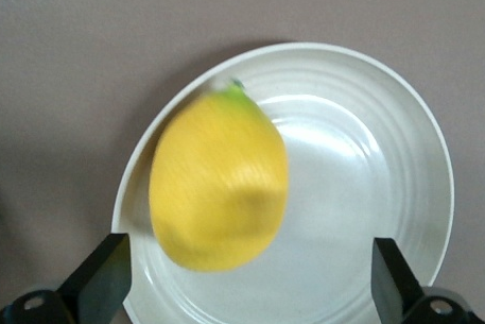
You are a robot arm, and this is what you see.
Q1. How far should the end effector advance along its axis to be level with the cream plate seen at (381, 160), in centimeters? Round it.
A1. Roughly 9 centimeters.

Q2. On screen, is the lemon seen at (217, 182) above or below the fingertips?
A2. In the picture, the lemon seen at (217, 182) is above the fingertips.

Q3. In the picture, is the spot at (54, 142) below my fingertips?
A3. No.

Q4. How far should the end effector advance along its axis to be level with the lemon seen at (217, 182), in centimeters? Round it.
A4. Roughly 1 centimeter.

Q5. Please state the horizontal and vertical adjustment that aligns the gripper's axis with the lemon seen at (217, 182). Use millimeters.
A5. To line the gripper up with the lemon seen at (217, 182) in its own frame, it should move 15 millimeters to the left and 28 millimeters up.

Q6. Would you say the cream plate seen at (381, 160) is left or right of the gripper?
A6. The cream plate seen at (381, 160)? right.

